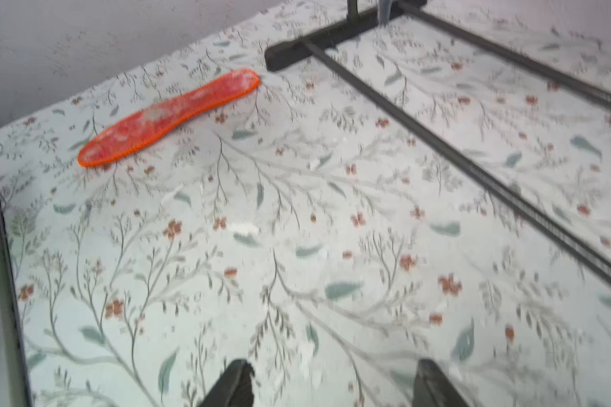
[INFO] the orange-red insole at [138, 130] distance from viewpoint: 0.416 m
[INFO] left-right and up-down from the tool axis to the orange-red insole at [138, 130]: 0.249 m left and 0.032 m down
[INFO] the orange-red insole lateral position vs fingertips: 0.249 m left
